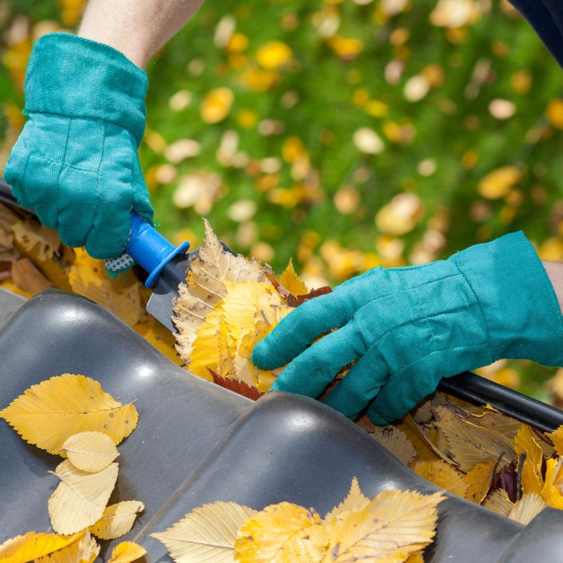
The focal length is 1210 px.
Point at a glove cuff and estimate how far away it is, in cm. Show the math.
Pixel: (516, 300)
Opposite edges: (485, 243), (552, 365)
Apparent size = sqrt((552 - 485)**2 + (365 - 243)**2) = 139 px
Real size ~ 10.2 cm
Distance from the camera = focal length * real size / apparent size = 1210 * 10.2 / 139 = 88.8 cm
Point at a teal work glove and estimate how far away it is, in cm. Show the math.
Pixel: (417, 328)
Opposite edges: (258, 365), (553, 293)
Apparent size = sqrt((553 - 258)**2 + (365 - 293)**2) = 304 px
Real size ~ 21.9 cm
Distance from the camera = focal length * real size / apparent size = 1210 * 21.9 / 304 = 87.2 cm
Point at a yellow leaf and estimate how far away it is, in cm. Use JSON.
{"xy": [68, 412], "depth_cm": 79.4}
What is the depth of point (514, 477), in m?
0.810
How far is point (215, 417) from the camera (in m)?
0.792
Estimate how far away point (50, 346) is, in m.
0.817
